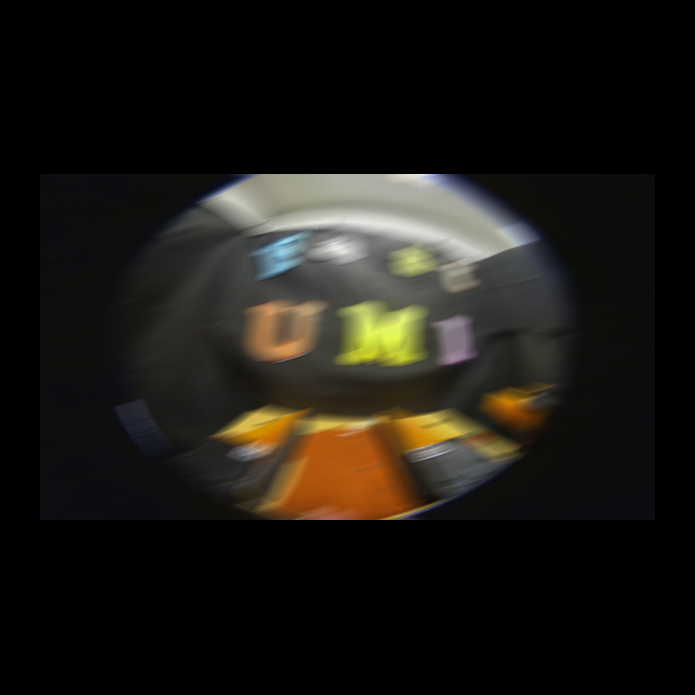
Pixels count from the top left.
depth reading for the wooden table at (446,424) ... 58.5 centimeters
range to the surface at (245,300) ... 60.9 centimeters
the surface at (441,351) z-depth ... 68.9 centimeters
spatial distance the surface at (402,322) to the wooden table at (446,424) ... 64.0 centimeters
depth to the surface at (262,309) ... 62.8 centimeters
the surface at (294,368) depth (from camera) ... 64.8 centimeters
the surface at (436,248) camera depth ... 71.5 centimeters
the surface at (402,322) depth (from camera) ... 67.4 centimeters
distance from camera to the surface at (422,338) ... 68.8 centimeters
